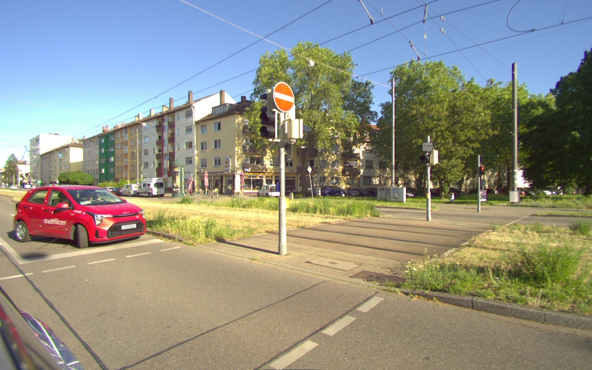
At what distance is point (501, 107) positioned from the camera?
4539 cm

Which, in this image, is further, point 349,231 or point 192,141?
point 192,141

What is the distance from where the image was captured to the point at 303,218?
513 inches

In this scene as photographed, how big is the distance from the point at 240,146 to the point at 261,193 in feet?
27.3

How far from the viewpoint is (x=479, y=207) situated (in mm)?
22624

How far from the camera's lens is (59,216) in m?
7.78

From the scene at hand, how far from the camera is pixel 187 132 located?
2207 inches

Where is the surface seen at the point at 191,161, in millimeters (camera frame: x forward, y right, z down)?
(55033, -17927, -3907)

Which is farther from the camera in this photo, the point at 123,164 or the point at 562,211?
the point at 123,164

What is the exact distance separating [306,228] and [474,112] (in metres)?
34.1

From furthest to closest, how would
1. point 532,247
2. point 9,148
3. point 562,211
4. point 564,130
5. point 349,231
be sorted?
point 9,148
point 564,130
point 562,211
point 349,231
point 532,247

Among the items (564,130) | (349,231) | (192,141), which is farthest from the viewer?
(192,141)

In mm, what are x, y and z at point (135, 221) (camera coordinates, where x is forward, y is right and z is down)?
(7930, -4012, 941)

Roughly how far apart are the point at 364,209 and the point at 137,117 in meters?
80.7

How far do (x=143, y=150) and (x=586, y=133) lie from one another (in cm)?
7274

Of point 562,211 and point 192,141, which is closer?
point 562,211

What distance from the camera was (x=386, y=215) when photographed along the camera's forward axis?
15.1 metres

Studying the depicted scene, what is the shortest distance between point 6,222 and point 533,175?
49.5 m

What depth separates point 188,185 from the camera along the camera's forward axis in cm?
5100

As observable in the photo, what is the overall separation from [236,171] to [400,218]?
3612 cm

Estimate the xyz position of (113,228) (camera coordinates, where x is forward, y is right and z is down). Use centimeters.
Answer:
(746, -430, 104)

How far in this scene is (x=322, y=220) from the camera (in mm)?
12065

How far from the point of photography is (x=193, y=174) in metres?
54.3
